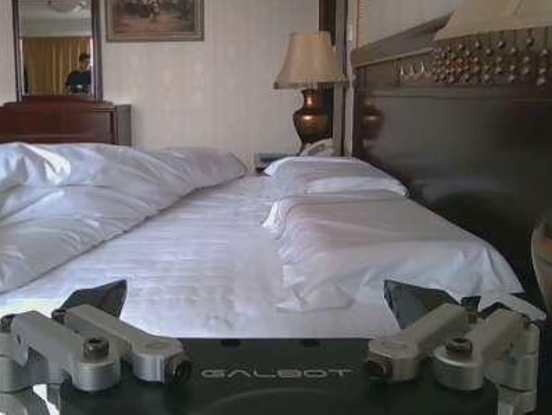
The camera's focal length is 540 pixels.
Operator: Which is further off, the spot at (280, 235) or the spot at (361, 243)?
Robot: The spot at (280, 235).
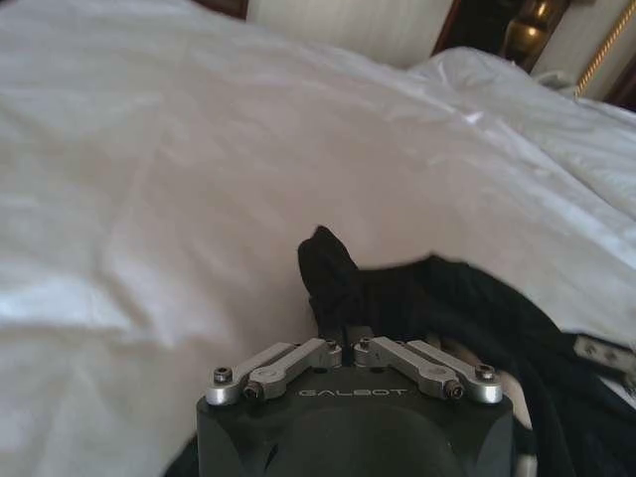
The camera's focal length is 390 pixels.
Operator: Which is further off, the spot at (564, 315) or the spot at (579, 352)?
Robot: The spot at (564, 315).
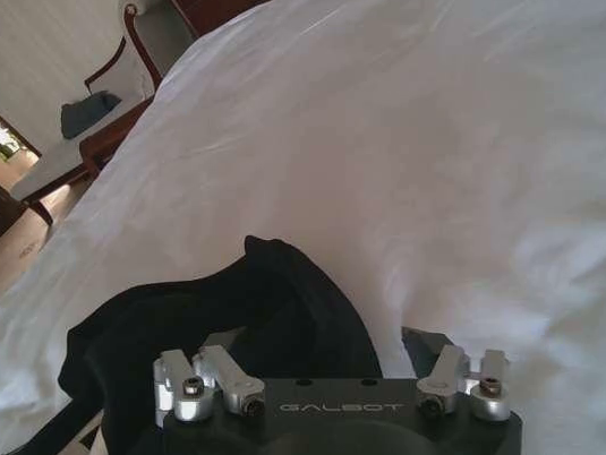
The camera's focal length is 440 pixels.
Operator: Which is further off, the spot at (91, 256) or the spot at (373, 203)?
Robot: The spot at (91, 256).
